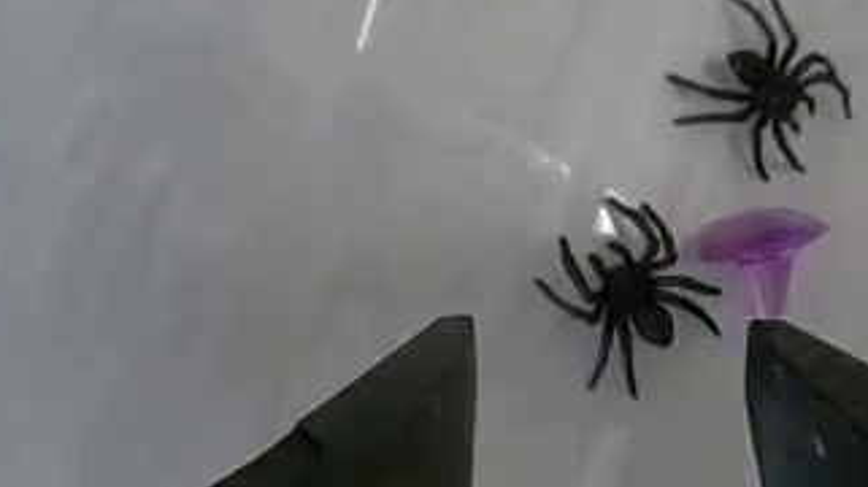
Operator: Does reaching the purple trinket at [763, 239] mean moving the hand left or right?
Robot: Right.
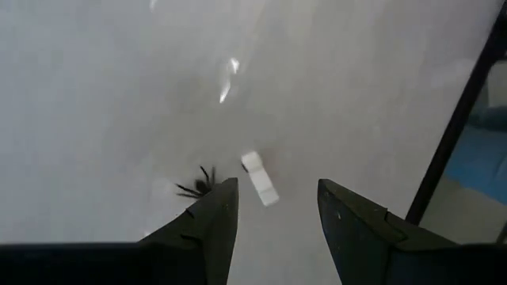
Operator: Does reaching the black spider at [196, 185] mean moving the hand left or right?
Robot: Left.
